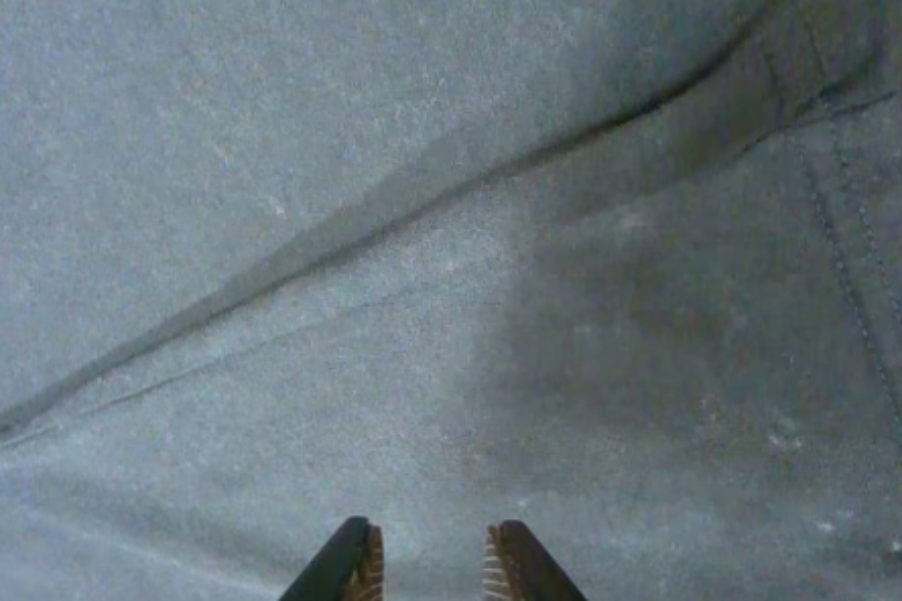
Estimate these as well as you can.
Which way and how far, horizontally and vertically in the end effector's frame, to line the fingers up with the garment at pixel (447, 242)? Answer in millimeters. 4 millimeters to the right, 22 millimeters up
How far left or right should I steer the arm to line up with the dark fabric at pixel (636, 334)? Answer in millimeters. 47 millimeters to the right
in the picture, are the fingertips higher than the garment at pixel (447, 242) no
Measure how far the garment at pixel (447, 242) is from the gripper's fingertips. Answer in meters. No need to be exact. 0.08 meters
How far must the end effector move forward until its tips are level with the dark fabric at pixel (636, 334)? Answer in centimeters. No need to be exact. 6 centimeters
